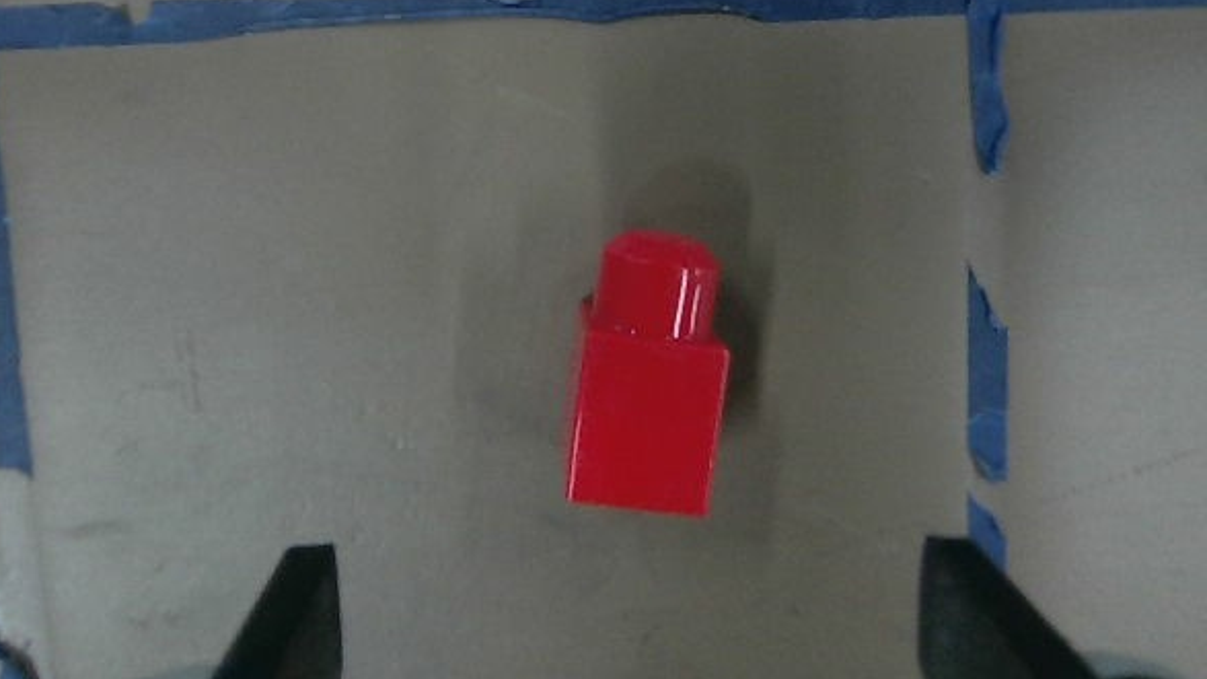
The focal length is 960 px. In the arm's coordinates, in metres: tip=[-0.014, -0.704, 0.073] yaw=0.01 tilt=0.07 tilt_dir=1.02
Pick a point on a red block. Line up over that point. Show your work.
Red block: at (652, 381)
Going straight down, the gripper lands at: (602, 481)
Error right in the image ≈ 0.011 m
Error up in the image ≈ 0.021 m
Image right, in the arm's axes = (cos(yaw), sin(yaw)) = (cos(0.01), sin(0.01)) = (1.000, 0.010)
Image up, in the arm's axes = (-sin(yaw), cos(yaw)) = (-0.010, 1.000)
Move = error right · image right + error up · image up = 0.011 · (1.000, 0.010) + 0.021 · (-0.010, 1.000) = (0.011, 0.021) m
Target = tip + move = (-0.014, -0.704) + (0.011, 0.021) = (-0.003, -0.683) m
Length of the move = √(0.011² + 0.021²) = 0.024 m
Already lined up (within 0.02 m)? 0.024 ≥ 0.02, so no
